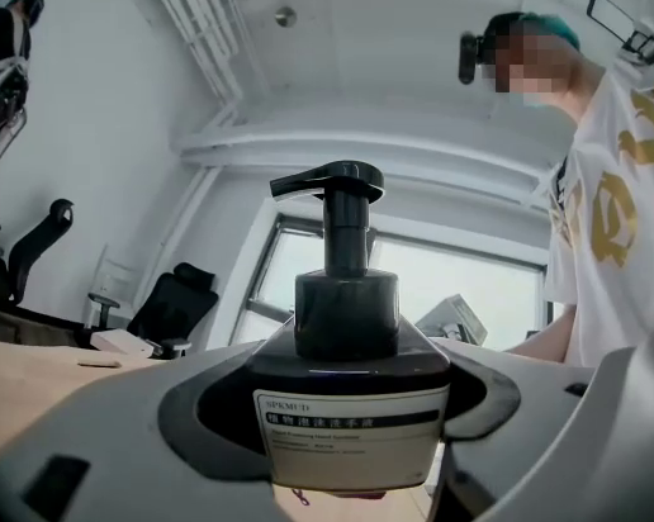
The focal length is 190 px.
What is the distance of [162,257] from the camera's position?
1392mm

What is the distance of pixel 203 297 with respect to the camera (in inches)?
50.96

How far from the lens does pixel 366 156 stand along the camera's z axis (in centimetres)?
111.1

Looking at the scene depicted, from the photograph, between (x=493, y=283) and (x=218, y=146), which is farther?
(x=218, y=146)

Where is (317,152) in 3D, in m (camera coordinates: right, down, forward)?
(-0.073, -0.746, 1.206)

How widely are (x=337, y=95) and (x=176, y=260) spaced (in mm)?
2408

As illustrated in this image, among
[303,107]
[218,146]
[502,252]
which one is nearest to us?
[502,252]

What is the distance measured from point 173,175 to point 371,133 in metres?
1.985

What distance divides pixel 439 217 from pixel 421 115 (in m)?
1.072

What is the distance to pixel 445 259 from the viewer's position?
1.424m

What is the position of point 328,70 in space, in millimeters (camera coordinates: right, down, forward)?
(-15, -1992, 1476)

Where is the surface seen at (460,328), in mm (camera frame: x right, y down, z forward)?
(140, 75, 173)

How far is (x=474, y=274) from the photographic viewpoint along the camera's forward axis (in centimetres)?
132.7

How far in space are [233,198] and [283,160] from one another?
670 mm

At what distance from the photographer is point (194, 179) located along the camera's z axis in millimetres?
1609

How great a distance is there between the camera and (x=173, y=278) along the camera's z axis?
128.5cm

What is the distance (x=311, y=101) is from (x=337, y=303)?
244.9 centimetres

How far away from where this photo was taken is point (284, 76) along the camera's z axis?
1.657 meters

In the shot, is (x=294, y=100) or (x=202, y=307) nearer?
(x=202, y=307)

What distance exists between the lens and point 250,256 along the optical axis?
158.0 cm

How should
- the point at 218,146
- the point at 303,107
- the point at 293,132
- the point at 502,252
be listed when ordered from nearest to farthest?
the point at 293,132
the point at 502,252
the point at 218,146
the point at 303,107

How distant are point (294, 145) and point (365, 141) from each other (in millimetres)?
558

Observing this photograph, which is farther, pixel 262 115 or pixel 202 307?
pixel 262 115
